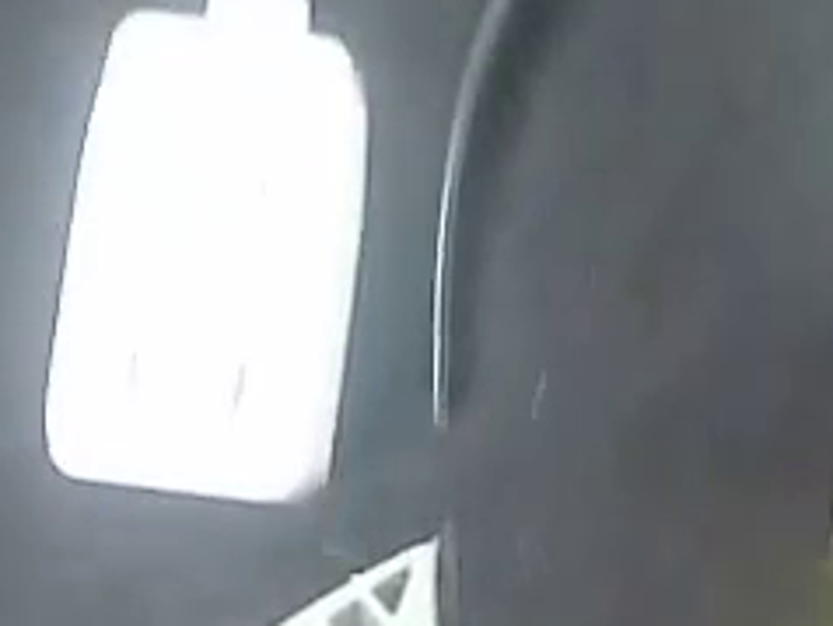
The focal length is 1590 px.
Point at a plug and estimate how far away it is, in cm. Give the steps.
Position in the image: (218, 190)
Edges: (76, 214), (357, 250)
Span in pixels = √((357 - 76)² + (250 - 214)²) = 283 px
Real span ≈ 3.2 cm
Depth = focal length · real span / span in pixels = 1590 · 3.2 / 283 = 18.0 cm
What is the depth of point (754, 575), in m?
0.20
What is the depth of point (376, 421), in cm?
19.3
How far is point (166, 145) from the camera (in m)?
0.18
